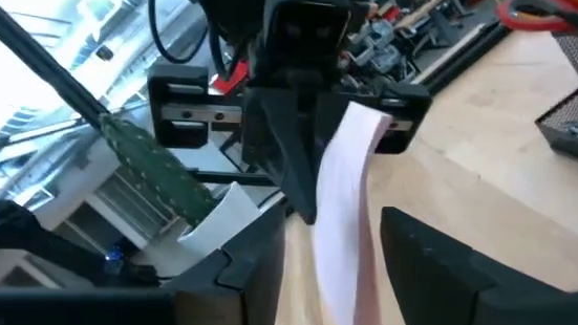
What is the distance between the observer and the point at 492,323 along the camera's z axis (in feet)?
0.173

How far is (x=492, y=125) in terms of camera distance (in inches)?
16.83

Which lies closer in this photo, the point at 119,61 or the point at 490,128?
the point at 490,128

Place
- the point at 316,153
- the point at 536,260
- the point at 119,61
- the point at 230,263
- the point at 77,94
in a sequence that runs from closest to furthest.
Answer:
the point at 230,263
the point at 316,153
the point at 536,260
the point at 77,94
the point at 119,61

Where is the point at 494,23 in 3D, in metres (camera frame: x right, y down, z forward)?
(0.402, -0.272, 0.644)

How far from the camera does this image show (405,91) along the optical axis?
22.3 centimetres

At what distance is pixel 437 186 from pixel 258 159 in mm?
278

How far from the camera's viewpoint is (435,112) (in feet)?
1.919

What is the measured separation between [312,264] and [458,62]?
1.544ft

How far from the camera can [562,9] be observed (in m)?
0.265

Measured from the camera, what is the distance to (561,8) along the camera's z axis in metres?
0.266

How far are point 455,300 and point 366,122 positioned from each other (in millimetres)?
66

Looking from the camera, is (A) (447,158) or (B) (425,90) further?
(A) (447,158)

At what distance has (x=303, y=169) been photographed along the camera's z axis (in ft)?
0.610

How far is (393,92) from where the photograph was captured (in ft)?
0.729

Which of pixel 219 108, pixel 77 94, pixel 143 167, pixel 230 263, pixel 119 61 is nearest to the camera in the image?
pixel 230 263

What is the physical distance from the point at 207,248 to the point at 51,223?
5526 mm

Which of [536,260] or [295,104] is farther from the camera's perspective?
[536,260]

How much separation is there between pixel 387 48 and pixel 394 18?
0.314 meters

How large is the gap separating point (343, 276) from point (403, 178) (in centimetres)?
39.9

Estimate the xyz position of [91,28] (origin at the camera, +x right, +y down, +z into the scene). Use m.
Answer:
(-2.322, -1.575, 4.024)

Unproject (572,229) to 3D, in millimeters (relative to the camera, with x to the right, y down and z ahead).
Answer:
(215, 51, 248)

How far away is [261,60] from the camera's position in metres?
0.219
